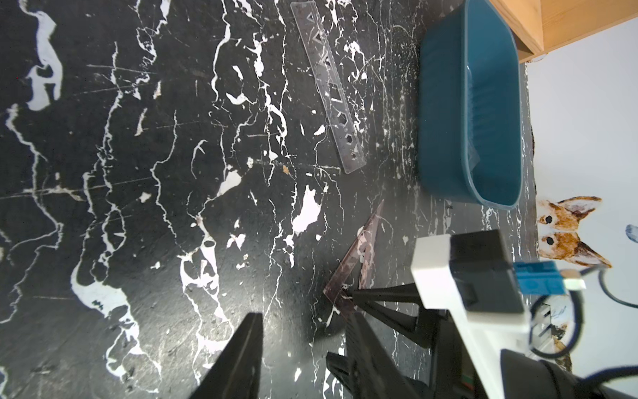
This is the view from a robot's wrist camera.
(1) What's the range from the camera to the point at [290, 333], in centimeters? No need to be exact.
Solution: 20 centimeters.
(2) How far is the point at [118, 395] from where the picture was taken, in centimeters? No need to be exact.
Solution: I'd estimate 14 centimeters.
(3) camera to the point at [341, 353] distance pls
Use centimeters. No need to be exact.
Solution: Roughly 24 centimeters from the viewpoint.
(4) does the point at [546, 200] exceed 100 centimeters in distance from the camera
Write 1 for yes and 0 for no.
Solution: 0
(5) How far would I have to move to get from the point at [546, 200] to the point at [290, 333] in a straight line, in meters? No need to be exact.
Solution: Estimated: 0.71 meters.
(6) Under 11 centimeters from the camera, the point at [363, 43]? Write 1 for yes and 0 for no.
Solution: 0
